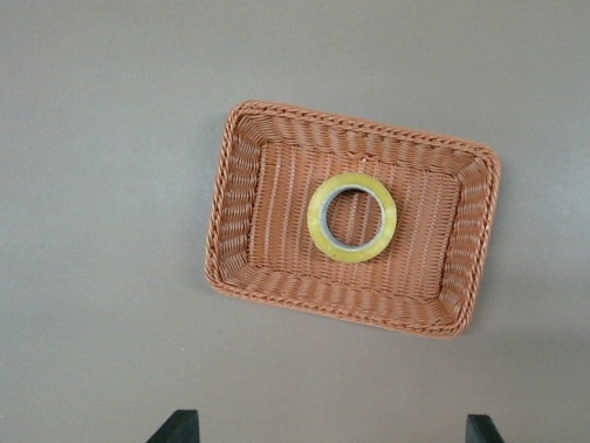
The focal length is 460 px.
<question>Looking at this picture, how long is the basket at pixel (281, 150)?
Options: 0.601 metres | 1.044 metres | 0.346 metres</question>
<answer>0.346 metres</answer>
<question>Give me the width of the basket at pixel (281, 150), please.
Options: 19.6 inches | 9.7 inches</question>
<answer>9.7 inches</answer>
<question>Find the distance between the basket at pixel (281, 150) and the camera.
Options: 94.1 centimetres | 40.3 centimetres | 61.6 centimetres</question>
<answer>61.6 centimetres</answer>
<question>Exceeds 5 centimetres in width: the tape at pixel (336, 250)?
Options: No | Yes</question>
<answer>Yes</answer>
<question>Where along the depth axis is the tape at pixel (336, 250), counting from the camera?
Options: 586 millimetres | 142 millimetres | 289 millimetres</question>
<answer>586 millimetres</answer>
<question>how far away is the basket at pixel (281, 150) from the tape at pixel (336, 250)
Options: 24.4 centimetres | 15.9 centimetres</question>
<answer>15.9 centimetres</answer>
